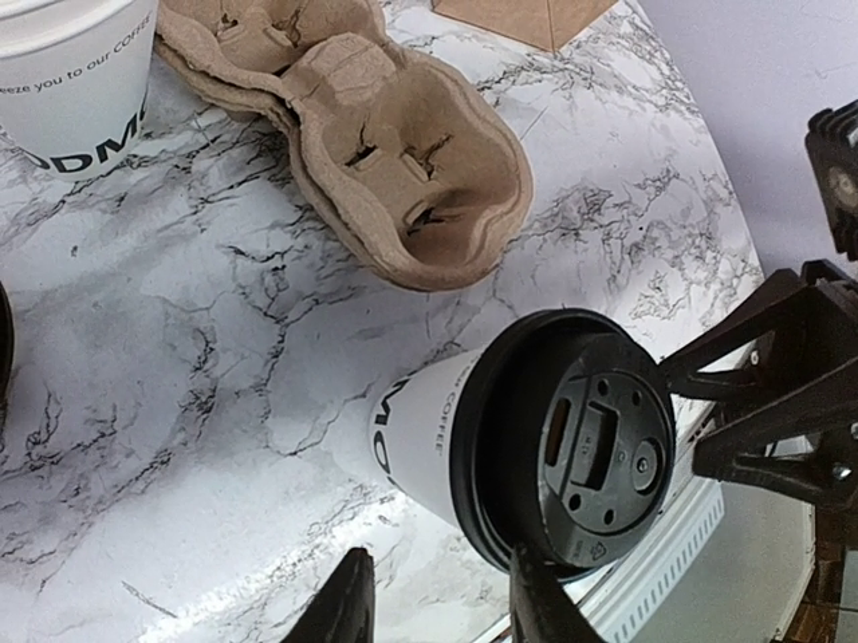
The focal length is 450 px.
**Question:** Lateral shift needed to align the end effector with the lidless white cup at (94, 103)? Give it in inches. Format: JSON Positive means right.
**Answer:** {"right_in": -4.7}

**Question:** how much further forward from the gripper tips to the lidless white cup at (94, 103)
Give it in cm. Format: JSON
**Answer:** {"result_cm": 7.1}

